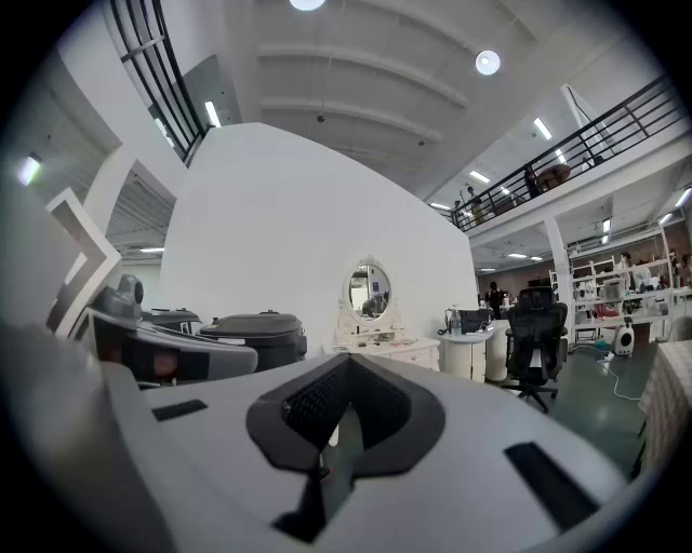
Input: Seen from the camera, which is farther off, the spot at <447, 184> or the spot at <383, 256>?
Output: the spot at <447, 184>
Input: Out of the spot at <447, 178> and the spot at <285, 271>, which is closer in?
Output: the spot at <285, 271>
Input: Find the distance between the spot at <383, 256> and the spot at <447, 184>. No need to be exact.
Output: 17 ft
Input: how far is it the spot at <349, 164> to the spot at <285, 271>
No need to be exact.
Output: 5 ft
Input: If you measured straight from the spot at <349, 230> to the spot at <345, 185> with a ruler, what would you get? No need to be exact.
Output: 2 ft
Input: Range to the spot at <349, 230>? No need to be exact.
Output: 5 ft
